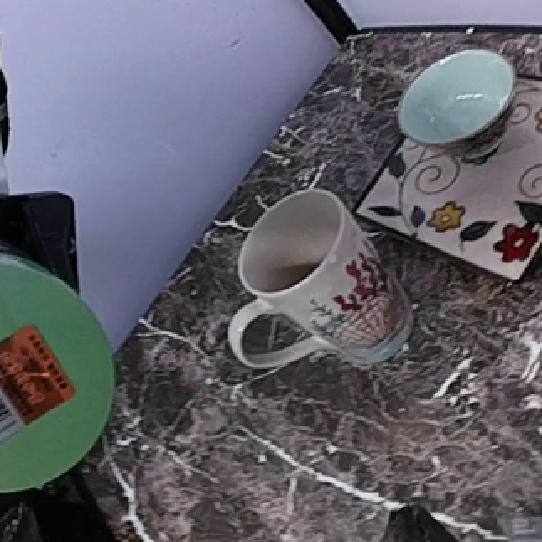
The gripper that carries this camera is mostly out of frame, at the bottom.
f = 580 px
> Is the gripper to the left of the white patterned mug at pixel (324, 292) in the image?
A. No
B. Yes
B.
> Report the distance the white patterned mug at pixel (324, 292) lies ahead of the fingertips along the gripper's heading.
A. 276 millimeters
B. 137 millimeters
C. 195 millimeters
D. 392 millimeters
A.
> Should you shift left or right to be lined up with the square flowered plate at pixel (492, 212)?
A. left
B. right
B.
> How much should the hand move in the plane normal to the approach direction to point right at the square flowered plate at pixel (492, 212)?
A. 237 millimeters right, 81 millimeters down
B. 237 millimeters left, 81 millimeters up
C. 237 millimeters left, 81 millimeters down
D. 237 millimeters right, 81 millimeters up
A.
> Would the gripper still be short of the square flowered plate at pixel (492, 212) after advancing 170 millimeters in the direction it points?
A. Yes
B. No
A.
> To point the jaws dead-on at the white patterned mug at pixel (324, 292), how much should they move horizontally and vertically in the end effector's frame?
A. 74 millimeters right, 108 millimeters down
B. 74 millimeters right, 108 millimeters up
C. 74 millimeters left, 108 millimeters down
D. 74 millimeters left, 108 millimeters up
A.
